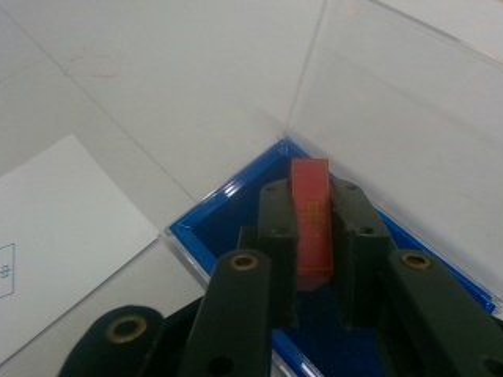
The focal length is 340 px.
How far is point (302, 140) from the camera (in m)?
0.218
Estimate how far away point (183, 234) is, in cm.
17.0
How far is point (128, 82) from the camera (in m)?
0.254
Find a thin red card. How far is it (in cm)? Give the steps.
Pixel: (312, 219)
Opposite edges: (310, 159), (313, 287)
Span in the image = √((313 - 310)² + (287 - 159)²) = 128 px
Real span ≈ 3.9 cm
Distance from the camera = focal length · real span / span in the image = 340 · 3.9 / 128 = 10.4 cm
